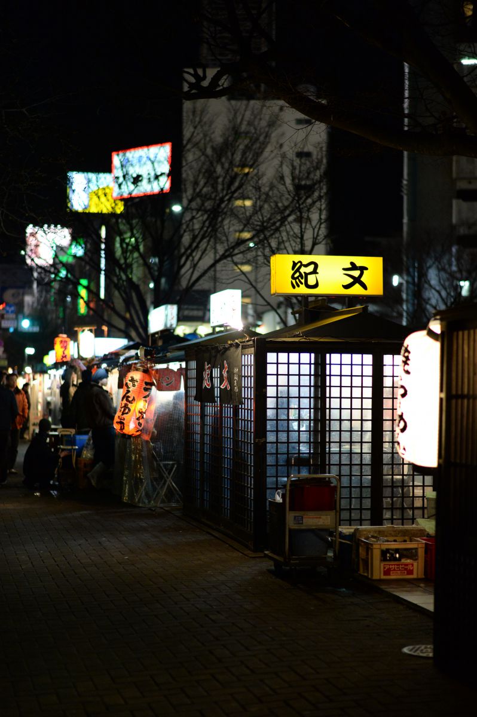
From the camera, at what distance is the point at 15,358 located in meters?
77.2

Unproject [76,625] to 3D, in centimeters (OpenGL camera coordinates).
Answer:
(-150, -246, -754)

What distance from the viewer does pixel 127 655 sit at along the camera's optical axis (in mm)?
6621

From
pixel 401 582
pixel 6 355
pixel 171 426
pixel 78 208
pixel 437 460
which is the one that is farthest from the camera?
pixel 6 355

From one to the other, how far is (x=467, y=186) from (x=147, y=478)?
1803 inches

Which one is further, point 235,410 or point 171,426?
point 171,426

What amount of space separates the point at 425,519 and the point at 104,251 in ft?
68.5

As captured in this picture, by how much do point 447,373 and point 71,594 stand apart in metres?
4.82

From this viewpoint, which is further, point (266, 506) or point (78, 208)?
point (78, 208)

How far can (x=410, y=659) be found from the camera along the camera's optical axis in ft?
21.5

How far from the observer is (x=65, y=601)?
843 cm

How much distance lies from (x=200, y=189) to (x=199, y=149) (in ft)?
4.54

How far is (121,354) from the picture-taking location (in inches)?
842

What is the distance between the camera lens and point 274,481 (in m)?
11.5

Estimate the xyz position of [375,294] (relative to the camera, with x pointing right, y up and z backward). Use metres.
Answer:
(2.03, 0.94, -12.10)

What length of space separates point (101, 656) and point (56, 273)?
22.2 meters

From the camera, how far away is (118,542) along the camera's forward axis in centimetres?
1192

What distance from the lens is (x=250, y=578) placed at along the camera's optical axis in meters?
9.61

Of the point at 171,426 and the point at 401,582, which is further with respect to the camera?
the point at 171,426

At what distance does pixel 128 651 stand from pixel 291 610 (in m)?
2.03

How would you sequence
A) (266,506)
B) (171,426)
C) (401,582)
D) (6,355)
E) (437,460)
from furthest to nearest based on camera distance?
(6,355), (171,426), (266,506), (401,582), (437,460)

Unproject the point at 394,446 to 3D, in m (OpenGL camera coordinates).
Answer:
(2.18, -1.22, -11.41)

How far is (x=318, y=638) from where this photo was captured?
7.15m
